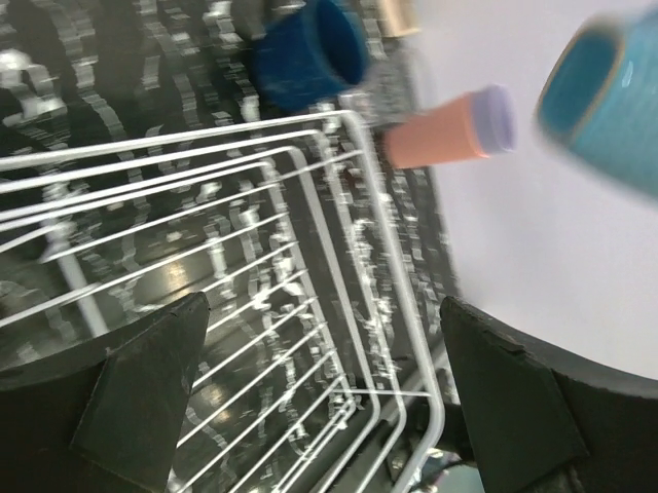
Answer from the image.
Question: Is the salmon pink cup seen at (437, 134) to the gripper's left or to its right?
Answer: That's right.

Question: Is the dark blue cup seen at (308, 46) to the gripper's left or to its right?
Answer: That's left.

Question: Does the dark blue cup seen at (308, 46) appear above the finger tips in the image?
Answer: Yes.

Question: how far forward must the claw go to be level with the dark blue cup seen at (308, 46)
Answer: About 282 mm, forward only.

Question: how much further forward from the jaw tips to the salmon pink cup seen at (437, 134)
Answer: About 378 mm.

